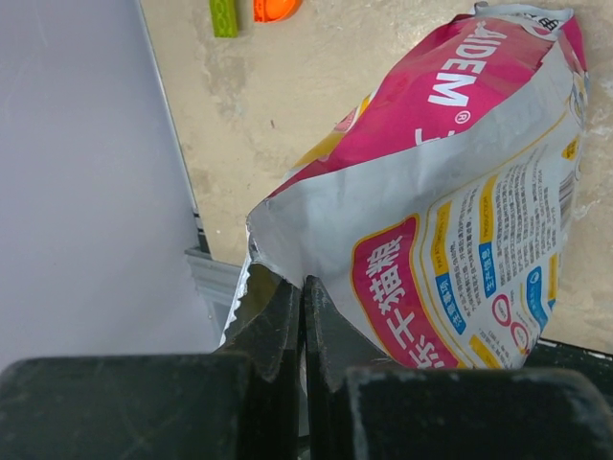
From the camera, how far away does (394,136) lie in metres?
0.153

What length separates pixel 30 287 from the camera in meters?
0.573

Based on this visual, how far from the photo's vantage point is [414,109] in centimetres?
16.0

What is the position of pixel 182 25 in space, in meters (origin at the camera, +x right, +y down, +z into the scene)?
(-0.167, -0.276, 0.561)

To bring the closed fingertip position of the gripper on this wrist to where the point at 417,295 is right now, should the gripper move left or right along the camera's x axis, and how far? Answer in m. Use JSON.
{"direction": "right", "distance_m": 0.046}

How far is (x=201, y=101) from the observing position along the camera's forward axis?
597mm

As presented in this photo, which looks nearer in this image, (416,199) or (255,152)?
(416,199)

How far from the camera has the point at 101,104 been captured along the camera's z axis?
621 mm

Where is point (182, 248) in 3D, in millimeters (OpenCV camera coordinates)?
(-227, 34, 760)

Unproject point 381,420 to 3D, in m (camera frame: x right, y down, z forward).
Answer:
(0.006, 0.014, 0.031)

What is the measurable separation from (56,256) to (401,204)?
1.951 ft

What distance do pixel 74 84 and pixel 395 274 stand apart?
23.85 inches

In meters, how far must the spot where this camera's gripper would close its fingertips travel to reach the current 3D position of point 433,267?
0.058

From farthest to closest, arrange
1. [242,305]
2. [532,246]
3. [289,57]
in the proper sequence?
[289,57], [532,246], [242,305]

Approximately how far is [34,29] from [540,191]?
633 mm

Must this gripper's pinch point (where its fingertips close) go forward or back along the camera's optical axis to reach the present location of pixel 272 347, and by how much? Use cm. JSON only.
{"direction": "back", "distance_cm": 6.4}

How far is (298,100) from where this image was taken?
1.614 feet

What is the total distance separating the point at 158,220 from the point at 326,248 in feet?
2.072

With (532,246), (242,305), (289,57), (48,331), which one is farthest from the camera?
(48,331)

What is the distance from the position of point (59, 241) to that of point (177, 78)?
0.291m

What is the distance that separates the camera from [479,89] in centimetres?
16.6

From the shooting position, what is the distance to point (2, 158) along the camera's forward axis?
1.744 feet

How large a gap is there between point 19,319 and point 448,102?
62.9cm

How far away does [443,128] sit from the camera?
15.5 centimetres

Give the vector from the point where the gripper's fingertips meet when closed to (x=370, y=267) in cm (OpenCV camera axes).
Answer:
(2.5, -1.4, 0.3)

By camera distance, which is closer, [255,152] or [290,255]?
[290,255]
